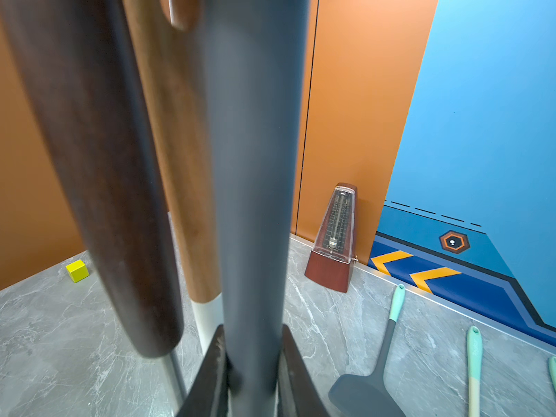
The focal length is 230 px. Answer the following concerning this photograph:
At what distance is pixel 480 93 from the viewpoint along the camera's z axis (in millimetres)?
412

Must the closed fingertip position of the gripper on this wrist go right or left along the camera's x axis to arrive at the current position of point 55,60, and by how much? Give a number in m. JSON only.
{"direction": "left", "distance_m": 0.031}

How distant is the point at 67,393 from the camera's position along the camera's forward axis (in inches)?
11.96

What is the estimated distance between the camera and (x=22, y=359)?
0.332 m

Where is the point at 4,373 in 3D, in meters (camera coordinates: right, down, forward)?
(-0.413, 0.232, 0.314)

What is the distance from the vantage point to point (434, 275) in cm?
55.3

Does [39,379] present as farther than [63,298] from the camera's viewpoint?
No

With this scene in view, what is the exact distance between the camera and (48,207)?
0.504m

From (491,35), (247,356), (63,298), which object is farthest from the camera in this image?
(63,298)

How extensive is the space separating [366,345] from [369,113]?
1.337 feet

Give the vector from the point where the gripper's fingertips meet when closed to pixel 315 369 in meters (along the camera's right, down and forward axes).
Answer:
(0.065, 0.185, 0.280)

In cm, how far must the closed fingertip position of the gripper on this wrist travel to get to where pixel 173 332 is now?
3.2

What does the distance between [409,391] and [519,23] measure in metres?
0.516

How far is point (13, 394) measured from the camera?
0.295 m

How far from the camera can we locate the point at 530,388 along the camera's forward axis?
392 mm

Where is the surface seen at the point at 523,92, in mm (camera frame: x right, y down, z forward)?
(364, -162, 390)

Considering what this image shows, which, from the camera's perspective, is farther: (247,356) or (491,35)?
(491,35)

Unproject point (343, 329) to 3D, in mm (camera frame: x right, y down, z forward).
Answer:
(114, 203, 441)

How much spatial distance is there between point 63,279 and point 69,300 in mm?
74

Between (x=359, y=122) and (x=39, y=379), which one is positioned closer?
(x=39, y=379)

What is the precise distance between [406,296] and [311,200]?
288mm

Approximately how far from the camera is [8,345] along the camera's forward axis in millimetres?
345

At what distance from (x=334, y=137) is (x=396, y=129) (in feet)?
0.404

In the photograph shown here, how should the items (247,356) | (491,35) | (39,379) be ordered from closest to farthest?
1. (247,356)
2. (39,379)
3. (491,35)

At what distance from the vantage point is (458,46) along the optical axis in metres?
0.403

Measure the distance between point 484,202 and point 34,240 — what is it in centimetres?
95.1

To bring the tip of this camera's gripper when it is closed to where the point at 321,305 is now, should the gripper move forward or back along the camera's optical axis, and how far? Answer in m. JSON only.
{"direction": "forward", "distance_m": 0.386}
